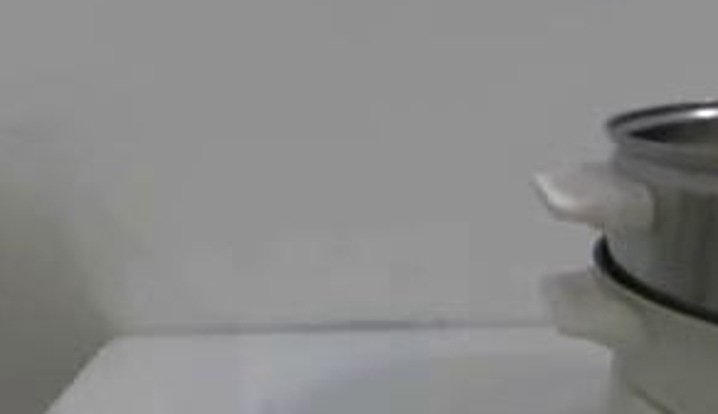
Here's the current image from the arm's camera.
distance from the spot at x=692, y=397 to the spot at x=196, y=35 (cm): 51.7
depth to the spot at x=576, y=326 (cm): 41.4
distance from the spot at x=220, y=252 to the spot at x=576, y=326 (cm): 42.1
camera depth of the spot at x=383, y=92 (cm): 73.1
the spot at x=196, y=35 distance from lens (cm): 72.4
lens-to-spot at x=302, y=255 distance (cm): 75.8
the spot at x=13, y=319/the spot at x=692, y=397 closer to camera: spot at x=692, y=397
